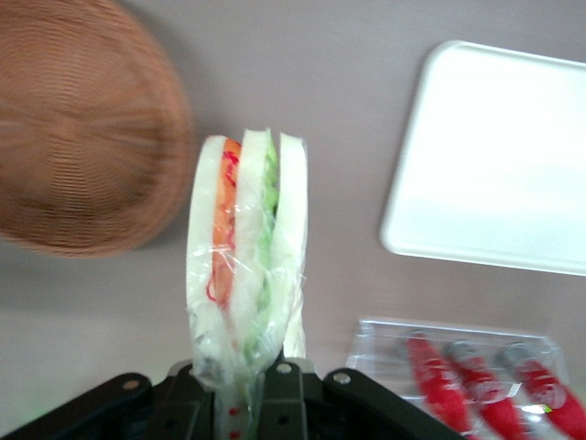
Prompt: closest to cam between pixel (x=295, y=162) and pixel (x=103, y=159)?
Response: The nearer one is pixel (x=295, y=162).

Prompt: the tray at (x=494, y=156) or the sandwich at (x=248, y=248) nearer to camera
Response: It looks like the sandwich is nearer.

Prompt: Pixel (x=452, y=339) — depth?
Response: Approximately 56.2cm.

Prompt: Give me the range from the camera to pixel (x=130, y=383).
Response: Close to 10.6cm.

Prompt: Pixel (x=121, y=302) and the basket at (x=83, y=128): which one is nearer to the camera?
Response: I'd say the basket at (x=83, y=128).

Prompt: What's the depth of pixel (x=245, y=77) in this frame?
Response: Close to 39.9cm.

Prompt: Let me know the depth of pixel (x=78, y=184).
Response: I'd say 42.6cm.

